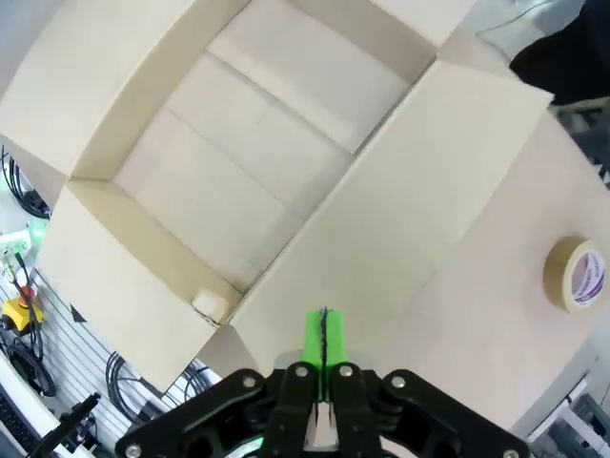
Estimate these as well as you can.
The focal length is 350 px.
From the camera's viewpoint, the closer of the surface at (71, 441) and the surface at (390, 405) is the surface at (390, 405).
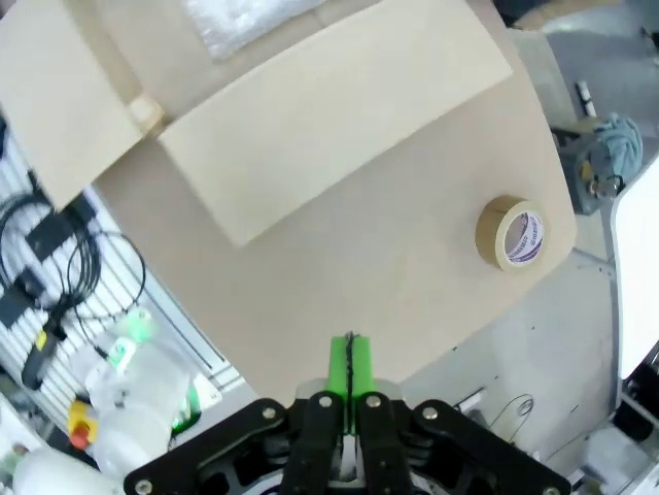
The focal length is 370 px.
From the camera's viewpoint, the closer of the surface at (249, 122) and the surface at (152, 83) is the surface at (249, 122).
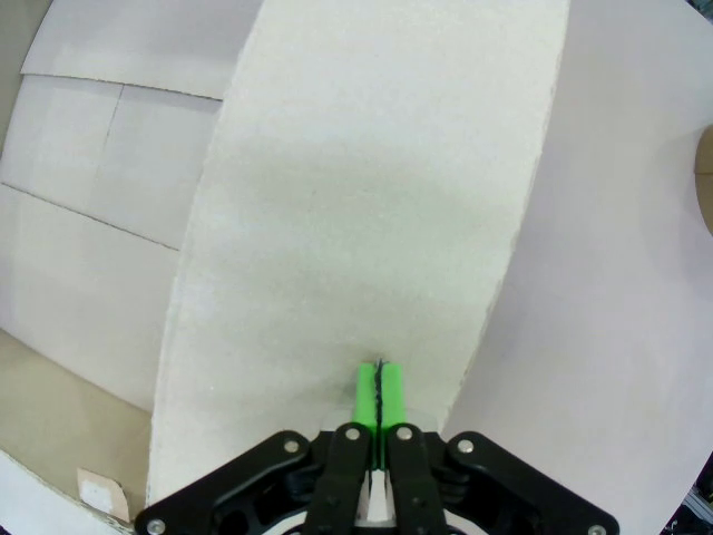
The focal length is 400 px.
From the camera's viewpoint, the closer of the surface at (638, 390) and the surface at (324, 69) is the surface at (324, 69).
